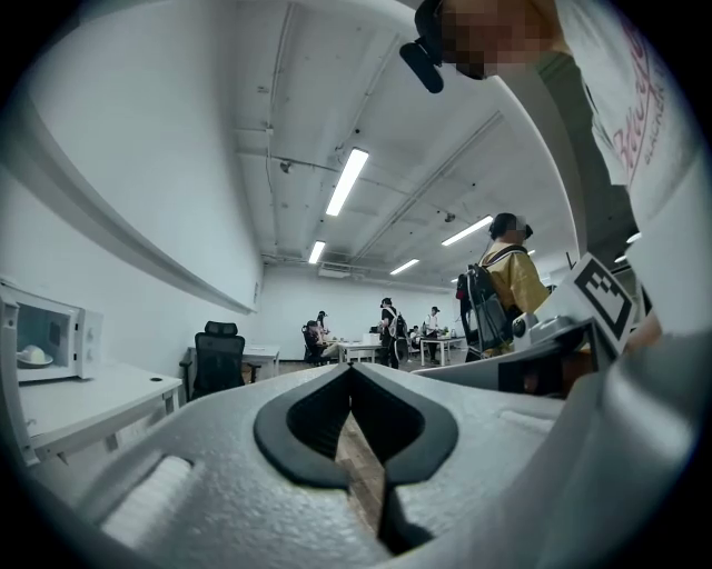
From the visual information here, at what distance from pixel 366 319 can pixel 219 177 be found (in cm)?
486.9

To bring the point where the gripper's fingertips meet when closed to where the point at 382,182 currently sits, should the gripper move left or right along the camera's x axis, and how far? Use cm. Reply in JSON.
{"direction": "right", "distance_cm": 53.7}

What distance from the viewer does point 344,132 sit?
1728mm

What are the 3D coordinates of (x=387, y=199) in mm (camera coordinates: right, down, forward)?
(719, -1619, 3062)

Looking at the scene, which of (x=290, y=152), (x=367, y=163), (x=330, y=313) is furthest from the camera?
(x=330, y=313)

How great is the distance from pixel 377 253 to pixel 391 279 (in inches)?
41.20

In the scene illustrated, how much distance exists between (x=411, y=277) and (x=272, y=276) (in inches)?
185.01

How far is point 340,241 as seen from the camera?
14.532 ft

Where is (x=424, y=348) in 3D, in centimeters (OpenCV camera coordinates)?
(216.4, 197.7, 453.3)

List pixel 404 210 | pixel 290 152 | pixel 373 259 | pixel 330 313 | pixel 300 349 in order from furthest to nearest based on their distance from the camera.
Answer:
pixel 373 259 → pixel 330 313 → pixel 300 349 → pixel 404 210 → pixel 290 152

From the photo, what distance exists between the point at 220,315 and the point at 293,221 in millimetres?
2356

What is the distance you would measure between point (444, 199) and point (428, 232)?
1215 millimetres

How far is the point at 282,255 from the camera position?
4.691m

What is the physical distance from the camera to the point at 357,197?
297.8 centimetres

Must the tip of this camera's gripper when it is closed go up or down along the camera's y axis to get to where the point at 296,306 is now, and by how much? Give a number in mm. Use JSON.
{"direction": "down", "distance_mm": 674}

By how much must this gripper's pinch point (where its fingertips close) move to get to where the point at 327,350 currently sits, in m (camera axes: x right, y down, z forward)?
(-0.510, 1.429, 3.318)

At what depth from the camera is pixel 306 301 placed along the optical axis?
193.87 inches

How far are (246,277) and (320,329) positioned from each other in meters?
2.041

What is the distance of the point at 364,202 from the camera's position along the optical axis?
123.28 inches

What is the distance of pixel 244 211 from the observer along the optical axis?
2.477m

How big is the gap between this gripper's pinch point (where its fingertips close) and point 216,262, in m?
2.388

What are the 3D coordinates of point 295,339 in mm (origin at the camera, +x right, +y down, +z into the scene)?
(-1590, 1658, 4528)

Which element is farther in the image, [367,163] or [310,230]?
[310,230]

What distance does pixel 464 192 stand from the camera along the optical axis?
2.853 m

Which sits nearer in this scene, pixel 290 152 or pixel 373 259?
pixel 290 152

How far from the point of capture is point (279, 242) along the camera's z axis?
4.189m

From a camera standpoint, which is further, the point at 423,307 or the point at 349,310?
the point at 423,307
